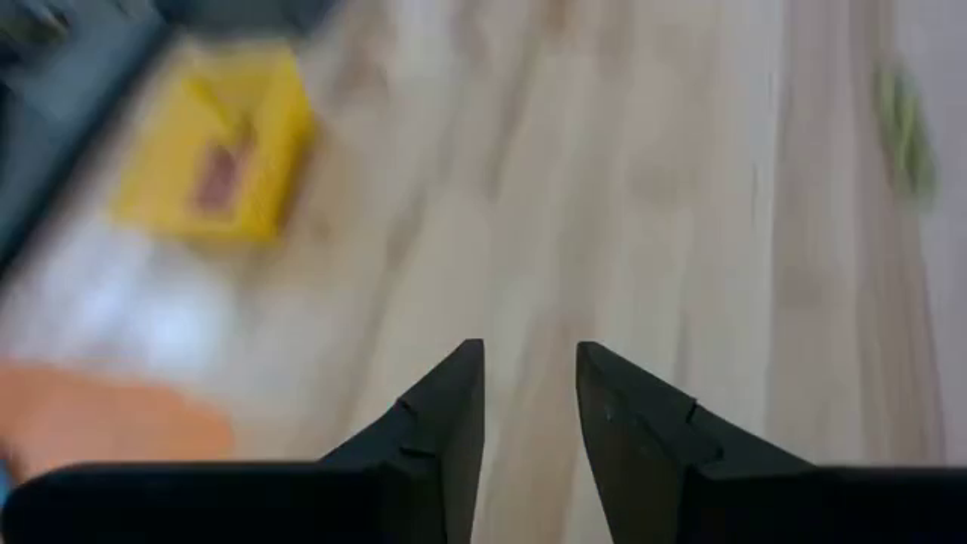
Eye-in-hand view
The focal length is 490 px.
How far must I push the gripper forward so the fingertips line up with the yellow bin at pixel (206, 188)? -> 28.5 centimeters
